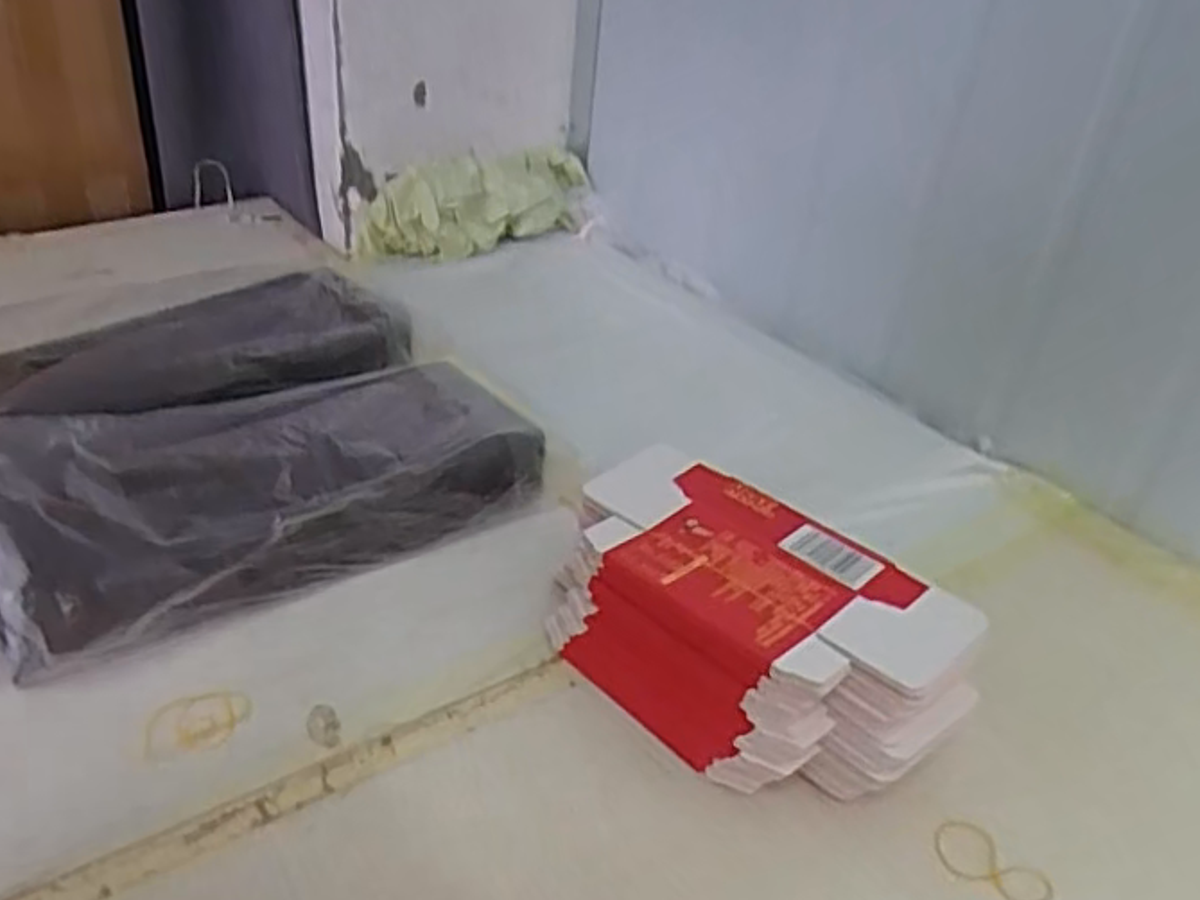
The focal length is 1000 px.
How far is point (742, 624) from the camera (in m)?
0.461
